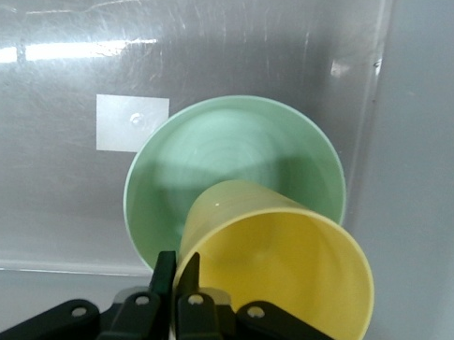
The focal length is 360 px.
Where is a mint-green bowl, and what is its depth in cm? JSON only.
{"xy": [248, 137], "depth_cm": 23.4}
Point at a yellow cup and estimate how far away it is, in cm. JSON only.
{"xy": [267, 248], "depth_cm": 21.1}
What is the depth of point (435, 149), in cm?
18.4
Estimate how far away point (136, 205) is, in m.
0.211
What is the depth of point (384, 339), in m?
0.217
